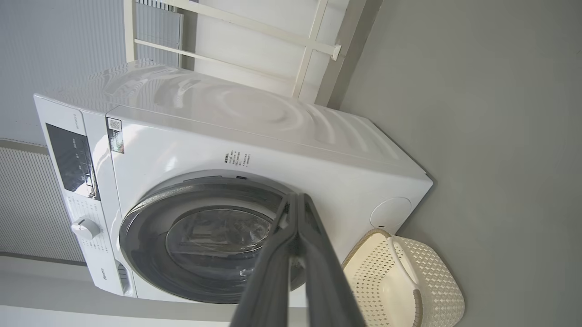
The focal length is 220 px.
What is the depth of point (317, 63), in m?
1.137
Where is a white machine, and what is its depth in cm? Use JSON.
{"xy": [183, 148], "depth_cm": 40.1}
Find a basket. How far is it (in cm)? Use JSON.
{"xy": [398, 291], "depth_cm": 59.5}
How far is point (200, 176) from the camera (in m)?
0.415
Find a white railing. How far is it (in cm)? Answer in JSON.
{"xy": [217, 12], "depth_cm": 92.5}
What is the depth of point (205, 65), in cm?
109.3
